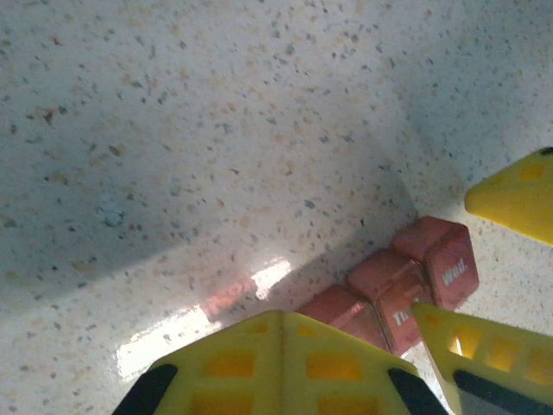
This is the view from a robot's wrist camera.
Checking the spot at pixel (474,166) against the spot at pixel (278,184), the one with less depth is the spot at pixel (278,184).
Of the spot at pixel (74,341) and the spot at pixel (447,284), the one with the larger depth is the spot at pixel (447,284).
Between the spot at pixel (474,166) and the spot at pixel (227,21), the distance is 14.2 cm.
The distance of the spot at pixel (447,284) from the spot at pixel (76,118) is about 15.6 cm.
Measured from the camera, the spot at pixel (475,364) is 10.4 cm away.
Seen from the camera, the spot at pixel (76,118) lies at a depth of 9.7 cm.
